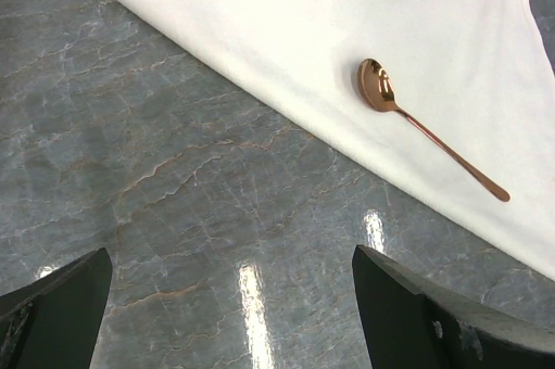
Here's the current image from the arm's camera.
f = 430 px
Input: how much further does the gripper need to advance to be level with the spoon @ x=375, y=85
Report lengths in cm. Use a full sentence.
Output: The forward distance from the fingertips along the tool axis to the spoon @ x=375, y=85 is 24cm.
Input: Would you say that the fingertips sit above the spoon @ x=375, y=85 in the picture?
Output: No.
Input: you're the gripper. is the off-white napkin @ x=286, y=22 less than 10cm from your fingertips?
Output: no
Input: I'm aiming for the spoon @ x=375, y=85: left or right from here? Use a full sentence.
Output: To grasp the spoon @ x=375, y=85, the jaws have to slide right.
